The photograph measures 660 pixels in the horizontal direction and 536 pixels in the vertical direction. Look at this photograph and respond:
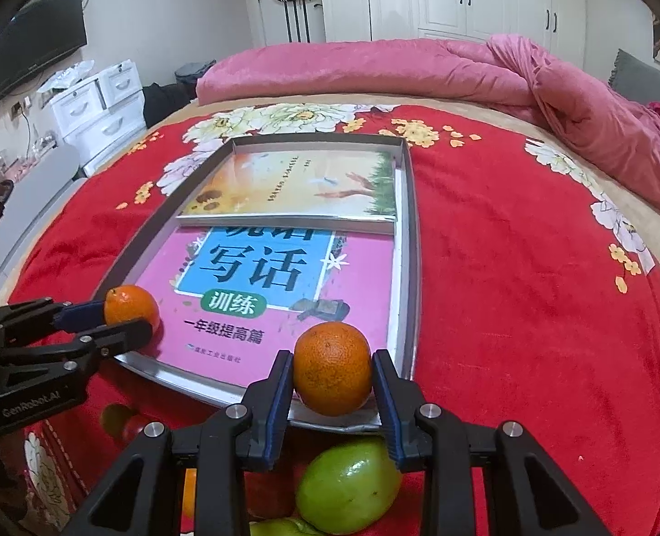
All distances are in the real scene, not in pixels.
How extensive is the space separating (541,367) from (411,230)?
13.1cm

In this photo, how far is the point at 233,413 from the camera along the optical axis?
70mm

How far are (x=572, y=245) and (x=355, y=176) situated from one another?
225mm

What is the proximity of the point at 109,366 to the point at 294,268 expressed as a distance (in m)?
0.16

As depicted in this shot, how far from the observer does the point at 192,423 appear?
13.1cm

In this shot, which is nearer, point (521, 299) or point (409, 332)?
point (409, 332)

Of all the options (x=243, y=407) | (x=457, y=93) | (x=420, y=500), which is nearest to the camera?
(x=243, y=407)

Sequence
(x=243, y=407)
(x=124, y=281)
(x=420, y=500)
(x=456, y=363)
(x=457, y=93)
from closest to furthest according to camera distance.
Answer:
1. (x=243, y=407)
2. (x=420, y=500)
3. (x=456, y=363)
4. (x=124, y=281)
5. (x=457, y=93)

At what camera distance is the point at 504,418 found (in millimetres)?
114

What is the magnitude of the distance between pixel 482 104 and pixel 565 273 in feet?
1.87

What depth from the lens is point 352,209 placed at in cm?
22.3

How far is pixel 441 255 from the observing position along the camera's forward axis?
19.8 cm

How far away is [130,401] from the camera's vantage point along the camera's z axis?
0.448ft

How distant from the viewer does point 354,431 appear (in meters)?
0.10

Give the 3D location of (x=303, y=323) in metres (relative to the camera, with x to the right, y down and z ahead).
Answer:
(-0.016, 0.034, 0.169)

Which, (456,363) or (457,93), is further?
(457,93)

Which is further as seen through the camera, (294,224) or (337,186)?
(337,186)

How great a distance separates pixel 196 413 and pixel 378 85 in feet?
2.23

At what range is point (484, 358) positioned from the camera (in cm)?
14.1

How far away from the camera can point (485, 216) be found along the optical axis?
8.69 inches

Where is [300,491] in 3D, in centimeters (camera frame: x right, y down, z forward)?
(-1.3, 9.6, 9.1)

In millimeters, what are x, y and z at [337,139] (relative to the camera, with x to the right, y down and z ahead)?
(8, -155, 311)

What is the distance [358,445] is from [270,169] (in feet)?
0.92
